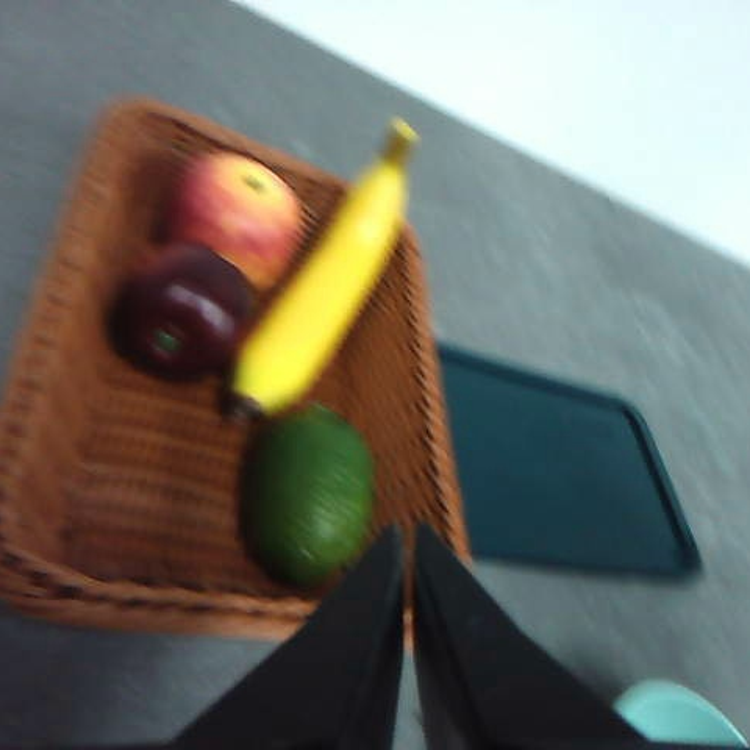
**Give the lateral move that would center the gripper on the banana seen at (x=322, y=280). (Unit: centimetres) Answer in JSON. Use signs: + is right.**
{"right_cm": -4.8}

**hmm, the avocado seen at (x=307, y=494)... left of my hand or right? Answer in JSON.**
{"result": "left"}

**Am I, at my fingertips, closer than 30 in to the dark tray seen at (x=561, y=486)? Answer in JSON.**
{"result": true}

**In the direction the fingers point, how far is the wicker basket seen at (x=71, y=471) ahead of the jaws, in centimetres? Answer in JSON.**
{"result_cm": 15.8}

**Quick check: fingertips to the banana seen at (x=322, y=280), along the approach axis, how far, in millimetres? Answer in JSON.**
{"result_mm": 275}

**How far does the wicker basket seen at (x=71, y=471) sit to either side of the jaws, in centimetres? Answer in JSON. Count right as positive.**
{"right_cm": -14.1}

